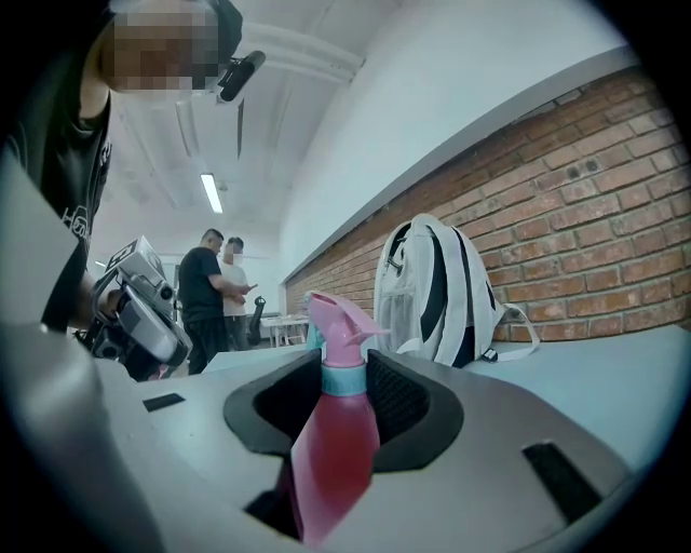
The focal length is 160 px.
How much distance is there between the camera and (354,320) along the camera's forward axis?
0.322 feet

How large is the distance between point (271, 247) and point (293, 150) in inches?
97.91

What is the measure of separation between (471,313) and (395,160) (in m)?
0.67

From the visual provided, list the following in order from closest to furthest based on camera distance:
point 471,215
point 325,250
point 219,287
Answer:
point 471,215, point 219,287, point 325,250

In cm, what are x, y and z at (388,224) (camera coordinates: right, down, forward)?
(23.5, -27.2, 87.5)

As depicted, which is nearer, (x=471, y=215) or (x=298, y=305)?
(x=471, y=215)

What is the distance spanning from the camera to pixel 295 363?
0.08 meters

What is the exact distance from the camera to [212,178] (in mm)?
1897

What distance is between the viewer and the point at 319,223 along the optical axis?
143.4cm

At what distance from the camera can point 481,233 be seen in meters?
0.46

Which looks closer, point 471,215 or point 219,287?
point 471,215

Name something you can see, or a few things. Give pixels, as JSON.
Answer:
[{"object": "spray bottle", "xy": [335, 443]}]

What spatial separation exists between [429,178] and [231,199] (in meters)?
3.79

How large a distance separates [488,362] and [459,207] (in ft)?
1.73

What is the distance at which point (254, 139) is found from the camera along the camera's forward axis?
1727 millimetres

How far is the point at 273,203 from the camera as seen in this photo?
326.6 cm

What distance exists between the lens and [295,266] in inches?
89.42

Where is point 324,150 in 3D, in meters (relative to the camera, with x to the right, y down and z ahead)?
(-0.218, -1.227, 1.407)
